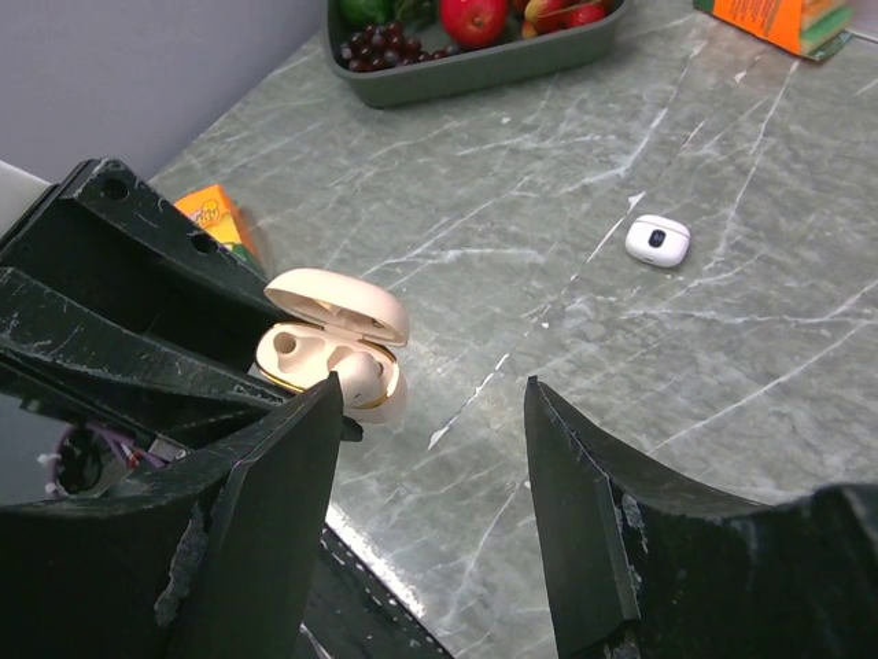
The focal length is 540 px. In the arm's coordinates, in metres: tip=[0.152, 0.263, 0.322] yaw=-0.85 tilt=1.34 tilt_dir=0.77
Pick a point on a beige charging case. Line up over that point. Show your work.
Beige charging case: pixel (349, 315)
Where the gripper would land: (526, 521)
Error right in the image ≈ -0.032 m
Error up in the image ≈ 0.035 m
Image right, in the arm's axes = (cos(yaw), sin(yaw)) = (cos(-0.85), sin(-0.85)) = (0.660, -0.751)
Image up, in the arm's axes = (-sin(yaw), cos(yaw)) = (0.751, 0.660)
Move = error right · image right + error up · image up = -0.032 · (0.660, -0.751) + 0.035 · (0.751, 0.660) = (0.005, 0.047) m
New position = tip + move = (0.152, 0.263) + (0.005, 0.047) = (0.157, 0.310) m
Length of the move = √(0.005² + 0.047²) = 0.047 m
Lined up before the move (within 0.02 m)? 0.047 ≥ 0.02, so no
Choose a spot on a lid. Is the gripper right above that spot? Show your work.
Lid: pixel (327, 298)
Where the gripper would land: (526, 521)
Error right in the image ≈ -0.036 m
Error up in the image ≈ 0.035 m
Image right, in the arm's axes = (cos(yaw), sin(yaw)) = (cos(-0.85), sin(-0.85)) = (0.660, -0.751)
Image up, in the arm's axes = (-sin(yaw), cos(yaw)) = (0.751, 0.660)
Move = error right · image right + error up · image up = -0.036 · (0.660, -0.751) + 0.035 · (0.751, 0.660) = (0.003, 0.050) m
New position = tip + move = (0.152, 0.263) + (0.003, 0.050) = (0.155, 0.313) m
Length of the move = √(0.003² + 0.050²) = 0.050 m
Lined up (within 0.02 m)? 0.050 ≥ 0.02, so no
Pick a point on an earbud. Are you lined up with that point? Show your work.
Earbud: pixel (358, 371)
Where the gripper would land: (526, 521)
Error right in the image ≈ -0.027 m
Error up in the image ≈ 0.015 m
Image right, in the arm's axes = (cos(yaw), sin(yaw)) = (cos(-0.85), sin(-0.85)) = (0.660, -0.751)
Image up, in the arm's axes = (-sin(yaw), cos(yaw)) = (0.751, 0.660)
Move = error right · image right + error up · image up = -0.027 · (0.660, -0.751) + 0.015 · (0.751, 0.660) = (-0.007, 0.030) m
New position = tip + move = (0.152, 0.263) + (-0.007, 0.030) = (0.145, 0.293) m
Length of the move = √((-0.007)² + 0.030²) = 0.031 m
Lined up (within 0.02 m)? 0.031 ≥ 0.02, so no
